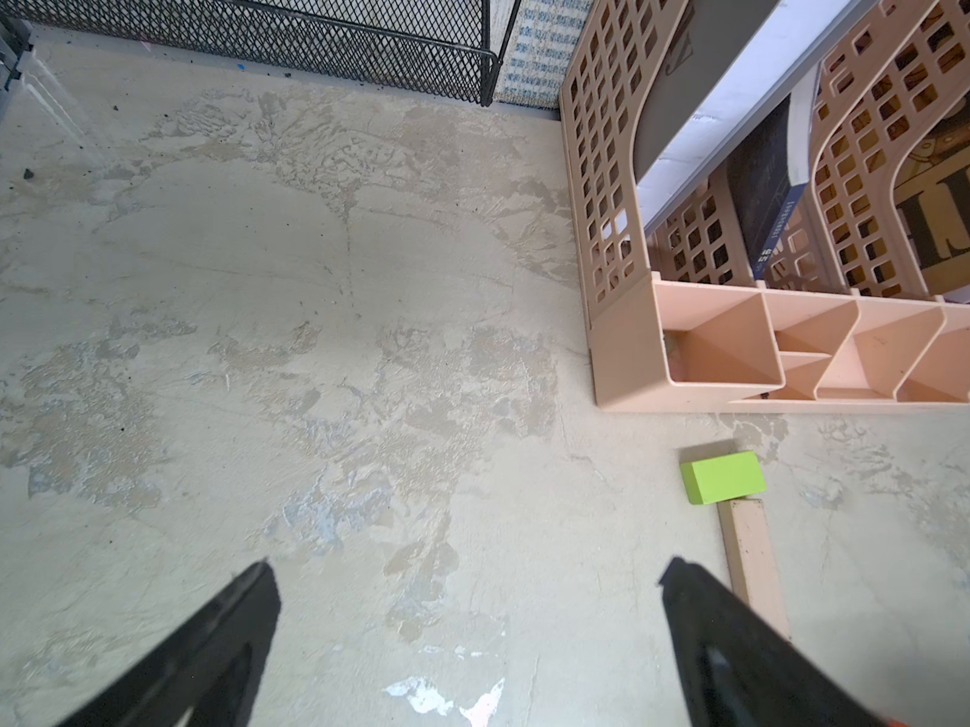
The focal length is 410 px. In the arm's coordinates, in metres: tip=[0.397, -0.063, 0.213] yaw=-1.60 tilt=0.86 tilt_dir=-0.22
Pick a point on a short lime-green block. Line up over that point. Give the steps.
Short lime-green block: at (724, 478)
Spot straight below the gripper: (423, 547)
Offset right in the picture: about 0.227 m
Offset up in the picture: about 0.044 m
Picture right, in the arm's axes = (cos(yaw), sin(yaw)) = (cos(-1.60), sin(-1.60)) = (-0.029, -1.000)
Picture up, in the arm's axes = (-sin(yaw), cos(yaw)) = (1.000, -0.029)
Move = offset right * picture right + offset up * picture up = 0.227 * (-0.029, -1.000) + 0.044 * (1.000, -0.029) = (0.037, -0.228) m
Goal = tip + move = (0.397, -0.063) + (0.037, -0.228) = (0.434, -0.291) m
Length of the move = sqrt(0.037^2 + (-0.228)^2) = 0.231 m
Lined up to begin with (within 0.02 m)? 0.231 >= 0.02, so no
